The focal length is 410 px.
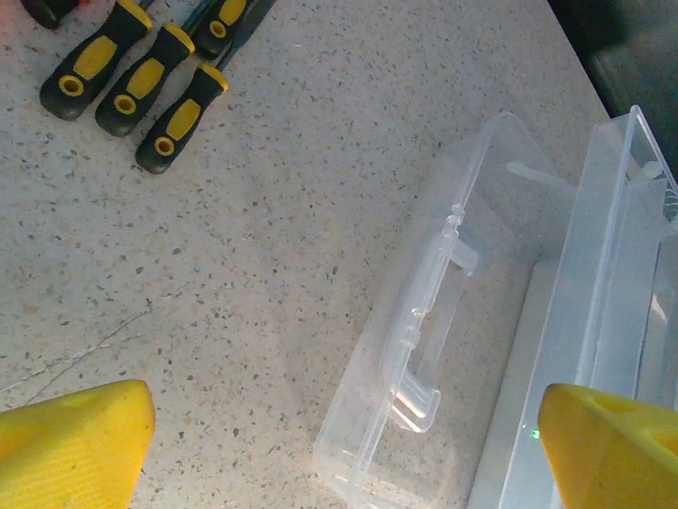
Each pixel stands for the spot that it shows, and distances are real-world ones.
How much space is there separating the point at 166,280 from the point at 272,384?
0.080 metres

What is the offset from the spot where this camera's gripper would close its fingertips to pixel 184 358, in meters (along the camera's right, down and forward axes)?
(-0.075, 0.016, 0.104)

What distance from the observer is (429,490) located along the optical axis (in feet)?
0.959

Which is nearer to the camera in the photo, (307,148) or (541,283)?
(307,148)

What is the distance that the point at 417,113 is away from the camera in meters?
0.307

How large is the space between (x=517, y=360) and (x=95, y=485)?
1.163 ft

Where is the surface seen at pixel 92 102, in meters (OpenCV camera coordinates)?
(-0.108, -0.066, 0.179)

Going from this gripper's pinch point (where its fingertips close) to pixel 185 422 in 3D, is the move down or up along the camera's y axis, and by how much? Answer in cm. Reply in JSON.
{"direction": "down", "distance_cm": 4.6}

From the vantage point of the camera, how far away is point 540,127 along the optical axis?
0.421m

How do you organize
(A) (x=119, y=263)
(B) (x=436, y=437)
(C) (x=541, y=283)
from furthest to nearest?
(C) (x=541, y=283), (B) (x=436, y=437), (A) (x=119, y=263)

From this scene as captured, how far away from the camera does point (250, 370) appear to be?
217 millimetres

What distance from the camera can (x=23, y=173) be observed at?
163mm

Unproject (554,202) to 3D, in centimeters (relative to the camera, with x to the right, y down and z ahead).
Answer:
(17.0, -4.1, 32.4)

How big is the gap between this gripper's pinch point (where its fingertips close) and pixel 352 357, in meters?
0.164

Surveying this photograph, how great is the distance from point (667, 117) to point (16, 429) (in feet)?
2.287

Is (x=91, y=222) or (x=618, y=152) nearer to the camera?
(x=91, y=222)

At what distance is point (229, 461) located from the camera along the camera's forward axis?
207 mm

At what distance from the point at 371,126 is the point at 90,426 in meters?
0.245

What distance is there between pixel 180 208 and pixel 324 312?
101 mm

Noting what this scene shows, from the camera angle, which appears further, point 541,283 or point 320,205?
point 541,283

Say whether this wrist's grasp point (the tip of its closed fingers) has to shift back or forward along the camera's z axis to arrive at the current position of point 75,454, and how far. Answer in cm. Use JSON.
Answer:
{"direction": "back", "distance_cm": 2.4}

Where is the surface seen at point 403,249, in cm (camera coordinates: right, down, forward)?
(4.5, -0.3, 28.9)

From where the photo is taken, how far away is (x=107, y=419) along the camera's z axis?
78 mm

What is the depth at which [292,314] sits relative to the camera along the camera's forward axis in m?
0.234

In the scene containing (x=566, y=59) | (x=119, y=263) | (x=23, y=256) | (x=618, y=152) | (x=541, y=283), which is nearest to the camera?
(x=23, y=256)

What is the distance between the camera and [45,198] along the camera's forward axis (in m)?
0.167

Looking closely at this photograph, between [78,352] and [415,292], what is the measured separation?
165 mm
